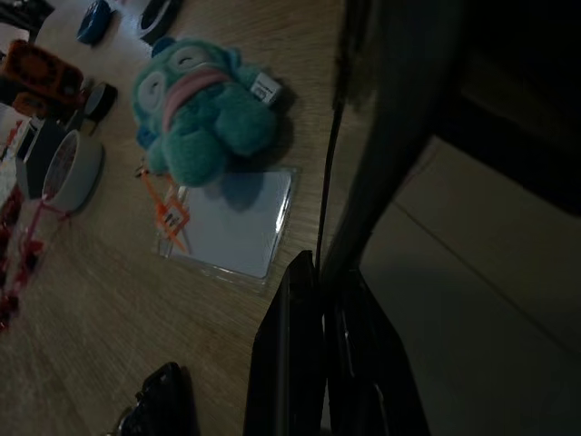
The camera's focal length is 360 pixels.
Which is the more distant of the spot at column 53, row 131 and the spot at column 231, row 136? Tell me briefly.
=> Probably the spot at column 53, row 131.
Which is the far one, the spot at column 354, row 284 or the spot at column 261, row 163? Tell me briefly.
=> The more distant is the spot at column 261, row 163.
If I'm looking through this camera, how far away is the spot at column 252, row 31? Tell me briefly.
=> Maybe 9.7 in.
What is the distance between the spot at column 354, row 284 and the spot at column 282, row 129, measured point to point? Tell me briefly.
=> It's about 5.2 in.
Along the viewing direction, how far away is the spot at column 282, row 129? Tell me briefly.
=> The camera is 7.6 in from the spot at column 282, row 129.
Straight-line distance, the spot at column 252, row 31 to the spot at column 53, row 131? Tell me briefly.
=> Just about 11.1 in.
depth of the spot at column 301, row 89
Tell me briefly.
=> It's roughly 7.6 in from the lens.
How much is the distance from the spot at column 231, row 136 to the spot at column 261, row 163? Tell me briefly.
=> It comes to 0.9 in.
